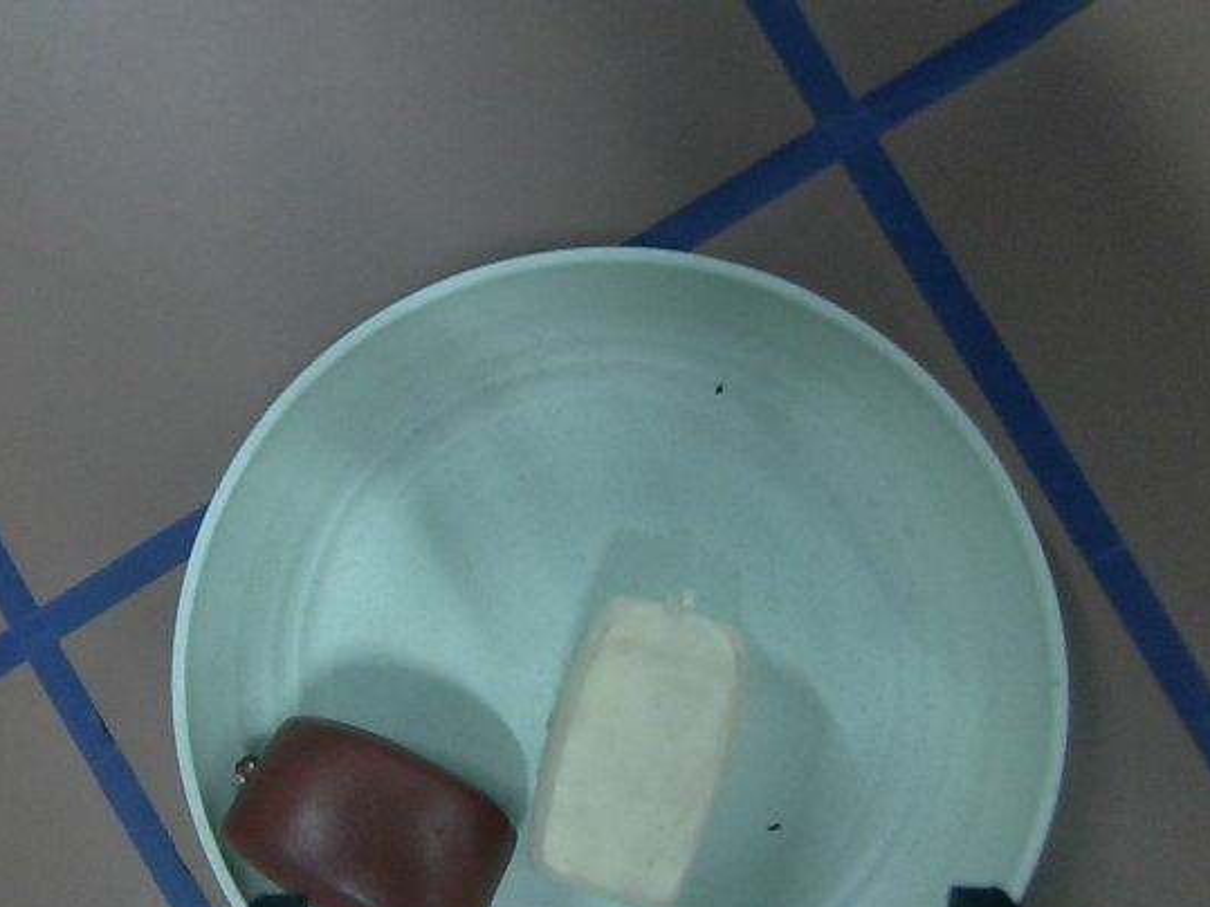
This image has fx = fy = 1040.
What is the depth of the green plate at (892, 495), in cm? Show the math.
Actual size ~ 19.8 cm
Opposite edges: (173, 663), (1067, 663)
Size in pixels = 1067 - 173 = 894 px
Depth = focal length * actual size / size in pixels = 1040 * 19.8 / 894 = 23.0 cm
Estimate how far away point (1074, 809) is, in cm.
24.6
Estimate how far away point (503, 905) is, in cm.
25.7
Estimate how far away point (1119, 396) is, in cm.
24.1
